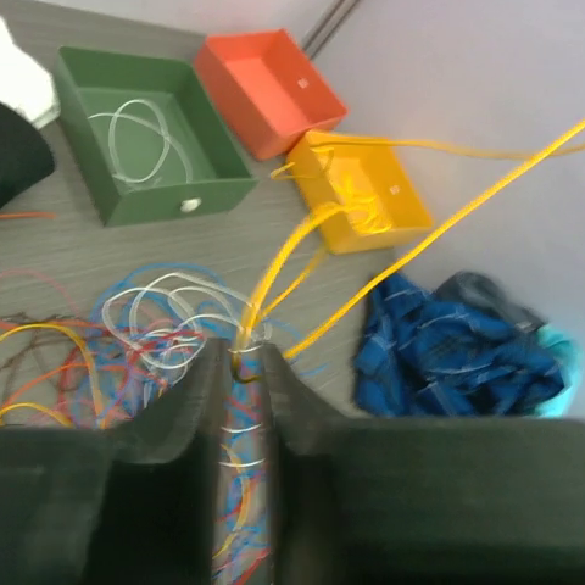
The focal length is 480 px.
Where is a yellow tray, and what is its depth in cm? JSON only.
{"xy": [344, 170], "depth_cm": 80.9}
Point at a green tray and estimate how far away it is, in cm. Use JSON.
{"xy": [98, 82], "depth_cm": 57.7}
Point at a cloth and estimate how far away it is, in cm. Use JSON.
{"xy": [434, 358], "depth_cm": 60.6}
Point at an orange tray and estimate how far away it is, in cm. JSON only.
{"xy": [268, 90], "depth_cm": 79.3}
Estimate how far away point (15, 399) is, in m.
0.38
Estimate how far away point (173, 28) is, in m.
0.73
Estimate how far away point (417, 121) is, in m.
0.79
